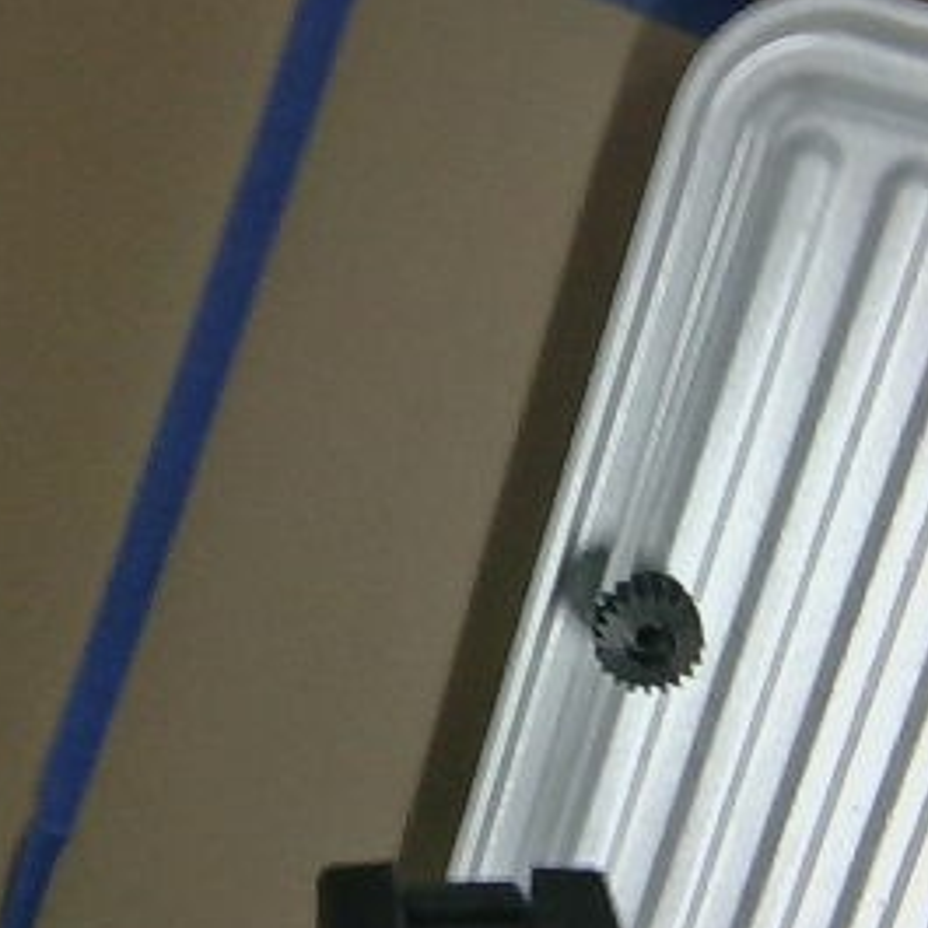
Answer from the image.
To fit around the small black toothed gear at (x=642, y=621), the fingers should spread 2 cm.
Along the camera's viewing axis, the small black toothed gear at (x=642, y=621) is 31 cm out.
